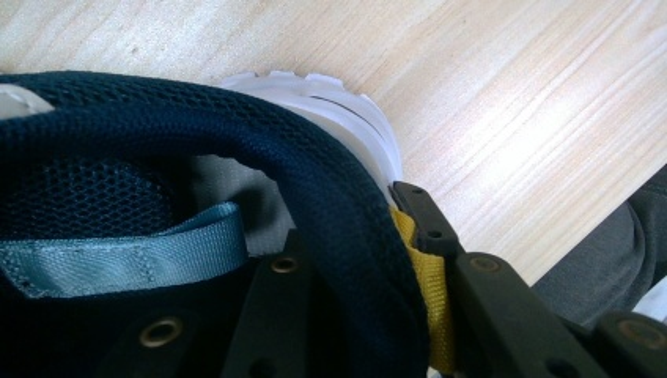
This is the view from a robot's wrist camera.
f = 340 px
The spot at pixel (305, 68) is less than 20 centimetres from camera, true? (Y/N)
Y

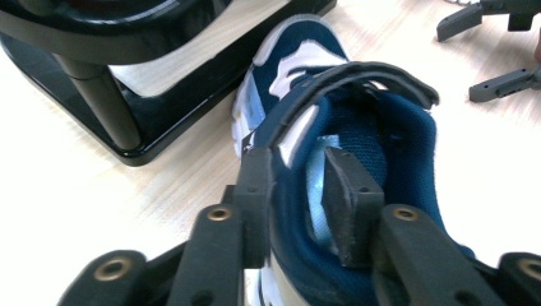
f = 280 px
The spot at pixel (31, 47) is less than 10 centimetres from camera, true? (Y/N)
N

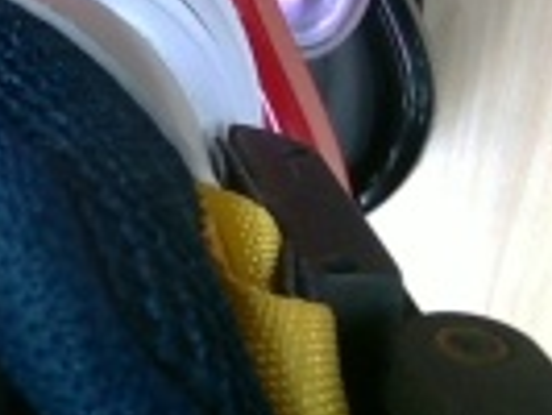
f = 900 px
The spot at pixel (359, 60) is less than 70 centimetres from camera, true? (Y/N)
Y

